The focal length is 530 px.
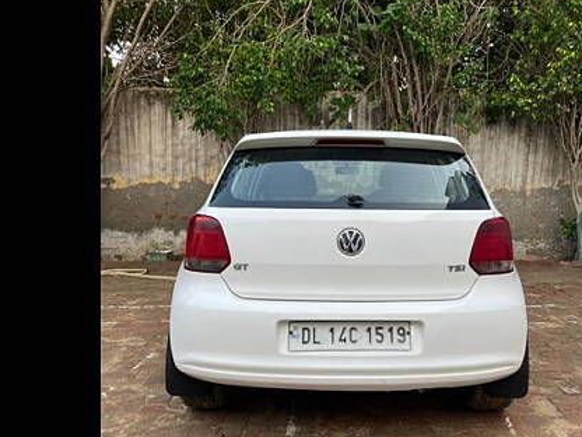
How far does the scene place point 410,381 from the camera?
2192 millimetres

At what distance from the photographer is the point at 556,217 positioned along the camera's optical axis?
7.52m

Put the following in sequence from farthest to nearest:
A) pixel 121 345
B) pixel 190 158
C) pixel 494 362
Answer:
pixel 190 158
pixel 121 345
pixel 494 362

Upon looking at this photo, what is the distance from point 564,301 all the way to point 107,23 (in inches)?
245

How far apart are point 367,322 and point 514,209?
6.17 meters

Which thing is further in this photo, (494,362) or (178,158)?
(178,158)

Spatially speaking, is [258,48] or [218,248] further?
[258,48]

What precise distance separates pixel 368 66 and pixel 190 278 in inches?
214

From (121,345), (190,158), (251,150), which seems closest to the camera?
(251,150)

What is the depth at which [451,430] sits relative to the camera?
8.46 ft

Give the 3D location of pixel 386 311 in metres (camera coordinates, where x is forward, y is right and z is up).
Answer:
(2.21, 0.40, -0.39)

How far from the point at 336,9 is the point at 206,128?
2.28 meters

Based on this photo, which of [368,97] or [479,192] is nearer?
[479,192]

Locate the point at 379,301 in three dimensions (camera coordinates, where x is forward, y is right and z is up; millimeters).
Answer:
(2249, 381, -358)

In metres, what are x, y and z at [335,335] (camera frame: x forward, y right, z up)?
(2.23, 0.19, -0.49)

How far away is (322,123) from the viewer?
24.5 feet

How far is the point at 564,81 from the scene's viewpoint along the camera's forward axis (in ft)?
21.2

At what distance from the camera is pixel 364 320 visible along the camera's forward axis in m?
2.21

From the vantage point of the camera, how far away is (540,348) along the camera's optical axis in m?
3.88

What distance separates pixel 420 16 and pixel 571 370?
4589 mm

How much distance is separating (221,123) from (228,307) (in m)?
4.82

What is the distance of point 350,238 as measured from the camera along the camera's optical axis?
226 centimetres

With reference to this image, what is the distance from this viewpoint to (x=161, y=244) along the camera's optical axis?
7.82 m
